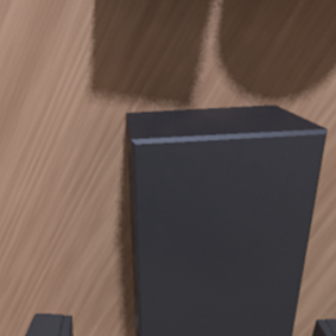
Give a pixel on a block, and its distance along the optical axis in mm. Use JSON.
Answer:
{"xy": [218, 246], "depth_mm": 130}

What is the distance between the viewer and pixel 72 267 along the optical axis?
0.569 feet

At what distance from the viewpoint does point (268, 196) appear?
4.98 inches

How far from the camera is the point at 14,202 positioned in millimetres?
159

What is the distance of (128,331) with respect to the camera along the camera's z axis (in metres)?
0.190
